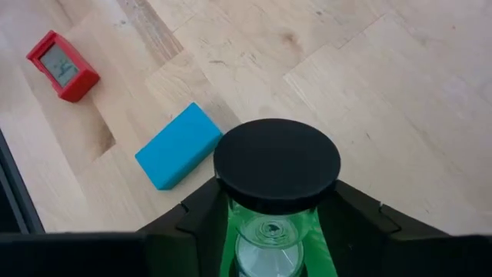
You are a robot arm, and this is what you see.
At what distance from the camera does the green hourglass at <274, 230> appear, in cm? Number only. 8.7
